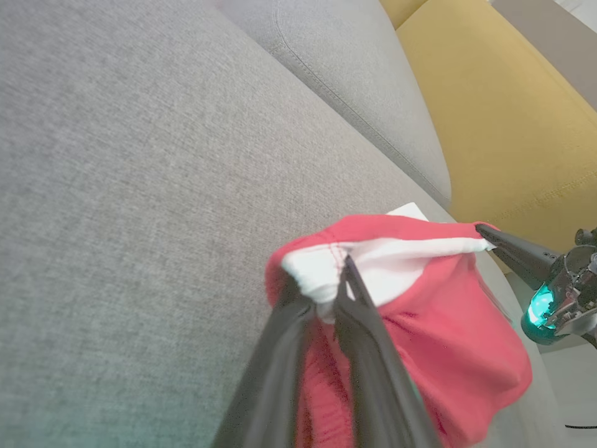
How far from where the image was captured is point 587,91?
89.0 centimetres

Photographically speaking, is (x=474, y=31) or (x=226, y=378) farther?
(x=474, y=31)

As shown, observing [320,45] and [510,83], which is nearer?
[320,45]

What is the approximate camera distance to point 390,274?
0.125 m

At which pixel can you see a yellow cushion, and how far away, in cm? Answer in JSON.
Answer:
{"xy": [516, 124], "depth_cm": 70.4}

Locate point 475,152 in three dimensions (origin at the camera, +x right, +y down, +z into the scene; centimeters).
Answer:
(45.9, -18.7, 75.7)

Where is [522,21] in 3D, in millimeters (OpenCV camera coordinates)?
(951, -869, 1216)

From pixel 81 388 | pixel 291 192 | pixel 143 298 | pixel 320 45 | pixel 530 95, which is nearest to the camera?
pixel 81 388

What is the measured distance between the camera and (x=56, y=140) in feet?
0.363

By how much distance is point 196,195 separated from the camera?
0.138 metres

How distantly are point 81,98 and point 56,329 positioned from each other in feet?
0.290

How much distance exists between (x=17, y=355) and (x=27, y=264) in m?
0.025

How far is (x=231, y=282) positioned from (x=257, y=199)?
5.0 cm

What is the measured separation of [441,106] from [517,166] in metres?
0.352

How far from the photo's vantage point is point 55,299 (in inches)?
3.55

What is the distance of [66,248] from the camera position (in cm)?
9.8

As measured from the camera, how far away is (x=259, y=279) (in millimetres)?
138

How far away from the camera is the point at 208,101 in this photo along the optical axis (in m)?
0.174
